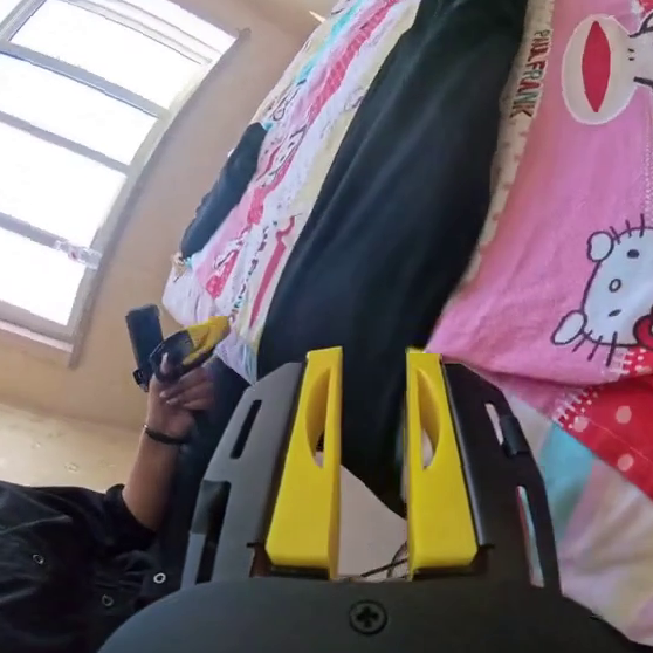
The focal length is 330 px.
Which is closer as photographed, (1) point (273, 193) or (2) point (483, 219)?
(2) point (483, 219)

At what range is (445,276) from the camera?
7.99 inches

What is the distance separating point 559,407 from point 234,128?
1.80m

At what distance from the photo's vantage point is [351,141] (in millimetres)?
361

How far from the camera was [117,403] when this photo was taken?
4.767 feet

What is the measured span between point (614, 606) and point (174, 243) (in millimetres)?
1731

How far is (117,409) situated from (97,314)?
0.47 meters

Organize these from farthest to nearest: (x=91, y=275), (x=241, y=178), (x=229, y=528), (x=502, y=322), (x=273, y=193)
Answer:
(x=91, y=275) > (x=241, y=178) > (x=273, y=193) > (x=502, y=322) > (x=229, y=528)

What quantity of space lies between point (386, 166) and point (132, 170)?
1.66 meters

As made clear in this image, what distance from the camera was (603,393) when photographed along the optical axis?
0.350 ft

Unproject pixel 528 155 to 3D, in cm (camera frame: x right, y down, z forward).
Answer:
(14.2, -13.0, 19.4)

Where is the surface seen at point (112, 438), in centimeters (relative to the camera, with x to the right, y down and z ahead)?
(-105.2, 50.2, 135.9)

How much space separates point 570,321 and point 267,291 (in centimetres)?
34.0

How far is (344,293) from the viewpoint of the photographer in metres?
0.26

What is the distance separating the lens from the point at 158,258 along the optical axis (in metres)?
1.45

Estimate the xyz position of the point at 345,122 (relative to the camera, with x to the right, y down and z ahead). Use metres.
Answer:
(0.021, -0.310, 0.450)

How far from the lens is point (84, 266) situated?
135.8 cm

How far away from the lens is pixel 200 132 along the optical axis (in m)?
1.42

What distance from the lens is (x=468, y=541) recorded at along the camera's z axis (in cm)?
5.4

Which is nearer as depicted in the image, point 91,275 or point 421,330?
point 421,330

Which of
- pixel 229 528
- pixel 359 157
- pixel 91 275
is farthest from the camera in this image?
pixel 91 275

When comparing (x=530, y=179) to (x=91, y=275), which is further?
(x=91, y=275)

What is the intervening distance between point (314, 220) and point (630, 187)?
11.13 inches
